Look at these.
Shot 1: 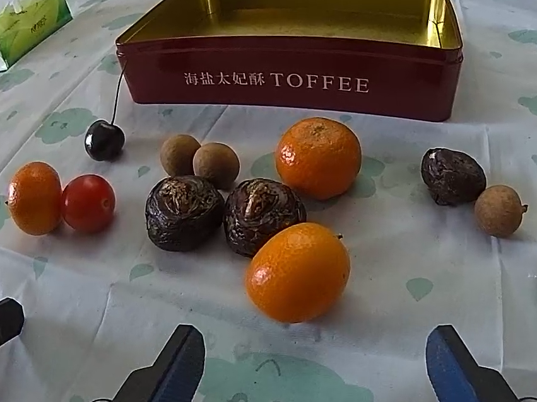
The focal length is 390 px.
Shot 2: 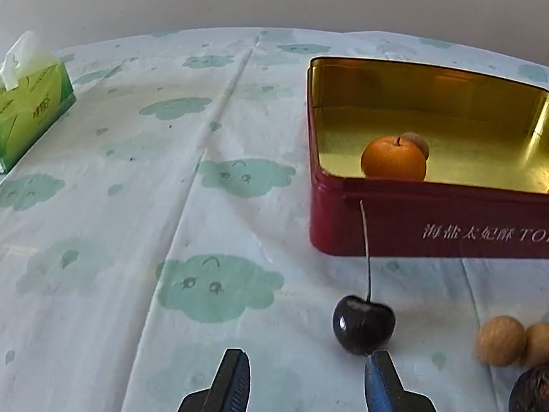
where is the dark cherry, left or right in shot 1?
left
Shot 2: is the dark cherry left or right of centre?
right
